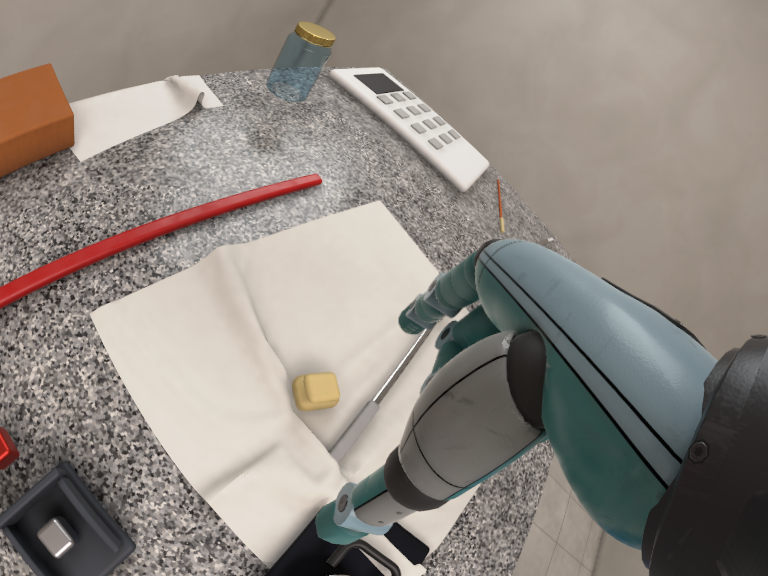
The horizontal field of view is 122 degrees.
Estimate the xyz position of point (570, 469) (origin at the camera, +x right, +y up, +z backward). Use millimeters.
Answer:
(38, -37, -61)

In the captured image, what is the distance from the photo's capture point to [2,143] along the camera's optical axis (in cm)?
23.5

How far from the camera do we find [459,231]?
751 mm

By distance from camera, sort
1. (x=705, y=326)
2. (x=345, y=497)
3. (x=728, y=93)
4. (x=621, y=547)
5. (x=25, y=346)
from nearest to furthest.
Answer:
(x=345, y=497), (x=25, y=346), (x=728, y=93), (x=621, y=547), (x=705, y=326)

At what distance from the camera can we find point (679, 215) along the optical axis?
4.696ft

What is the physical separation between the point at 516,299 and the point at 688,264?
217.9 cm

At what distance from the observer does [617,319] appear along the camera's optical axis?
67 millimetres

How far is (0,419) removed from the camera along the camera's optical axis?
181 mm

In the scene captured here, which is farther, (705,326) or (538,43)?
(705,326)

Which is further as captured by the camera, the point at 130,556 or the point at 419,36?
the point at 419,36

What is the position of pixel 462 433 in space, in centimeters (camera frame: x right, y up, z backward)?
(2.0, -3.7, -8.6)

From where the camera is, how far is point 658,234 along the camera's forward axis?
1.55m

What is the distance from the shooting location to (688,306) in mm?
1588

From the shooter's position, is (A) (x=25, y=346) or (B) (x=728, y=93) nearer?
(A) (x=25, y=346)

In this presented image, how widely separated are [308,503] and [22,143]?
1.839 ft

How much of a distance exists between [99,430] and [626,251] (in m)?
2.21

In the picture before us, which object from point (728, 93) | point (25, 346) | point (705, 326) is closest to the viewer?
point (25, 346)

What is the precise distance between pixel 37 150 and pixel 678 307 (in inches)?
102.21

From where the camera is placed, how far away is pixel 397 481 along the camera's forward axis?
104 millimetres

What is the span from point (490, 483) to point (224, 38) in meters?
2.25

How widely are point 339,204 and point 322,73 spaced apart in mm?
505

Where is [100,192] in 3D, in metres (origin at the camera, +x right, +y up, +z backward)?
(-0.368, 0.124, -0.354)

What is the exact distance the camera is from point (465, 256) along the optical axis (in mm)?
712
